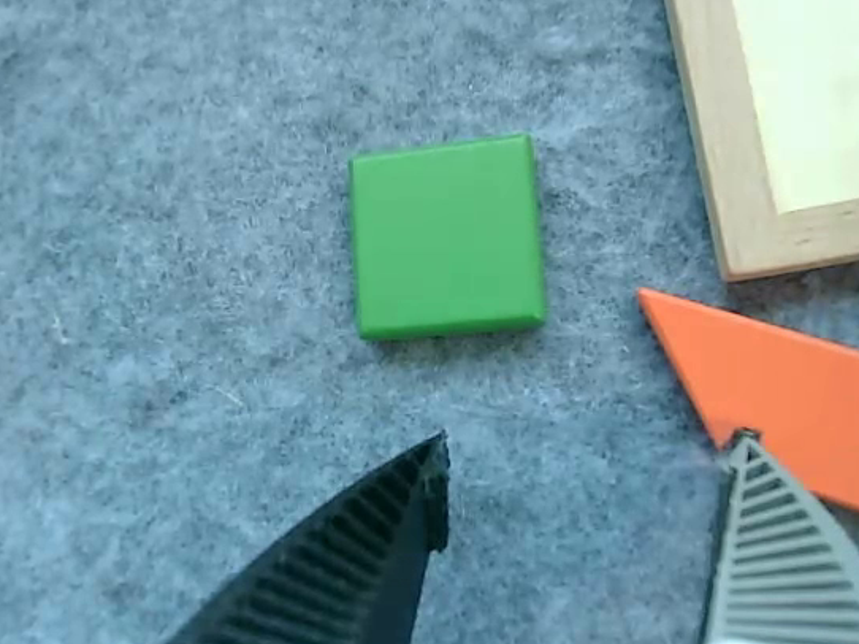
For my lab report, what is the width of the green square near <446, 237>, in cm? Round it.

My estimate is 3 centimeters.

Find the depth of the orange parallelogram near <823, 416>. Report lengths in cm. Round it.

Approximately 12 centimeters.

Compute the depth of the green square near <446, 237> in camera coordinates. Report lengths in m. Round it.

0.13 meters from the camera.

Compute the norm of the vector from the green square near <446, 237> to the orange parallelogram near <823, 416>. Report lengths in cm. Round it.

They're about 7 centimeters apart.

